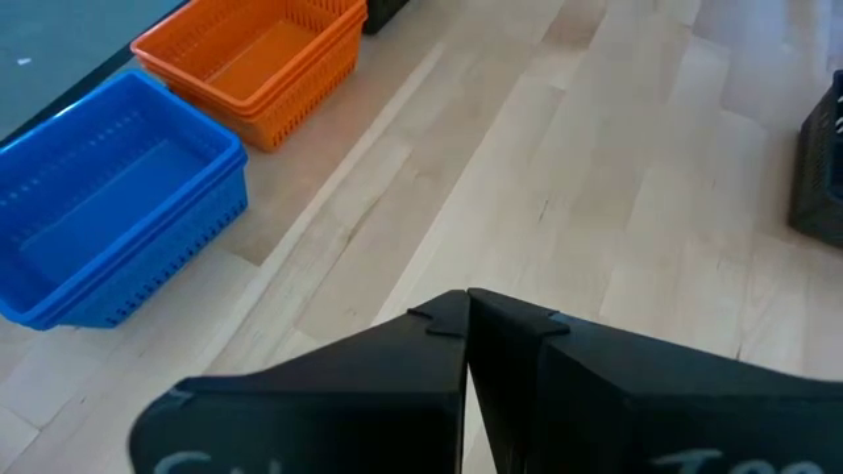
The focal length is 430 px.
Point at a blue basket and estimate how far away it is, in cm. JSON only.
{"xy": [124, 183], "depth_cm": 34.5}
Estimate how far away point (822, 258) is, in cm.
35.4
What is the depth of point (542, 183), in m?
0.377
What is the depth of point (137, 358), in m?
0.276
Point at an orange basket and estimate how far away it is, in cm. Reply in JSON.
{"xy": [253, 57], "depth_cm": 42.6}
